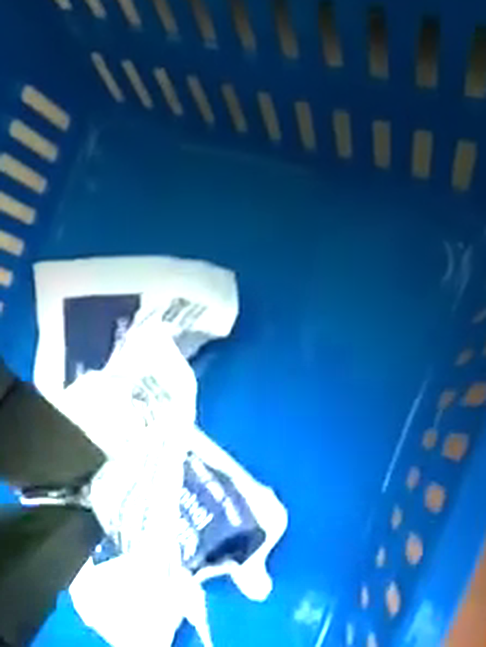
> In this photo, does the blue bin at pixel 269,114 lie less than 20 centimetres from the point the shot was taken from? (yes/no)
Yes
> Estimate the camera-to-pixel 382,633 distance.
8.4 centimetres
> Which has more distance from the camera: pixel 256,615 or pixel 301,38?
Pixel 256,615
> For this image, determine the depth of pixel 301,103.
12.4 centimetres
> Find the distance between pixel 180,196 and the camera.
14.8 centimetres
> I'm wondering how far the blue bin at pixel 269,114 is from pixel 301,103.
0.8 centimetres
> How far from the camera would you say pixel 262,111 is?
13.1 centimetres
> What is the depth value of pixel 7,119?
13.8 centimetres
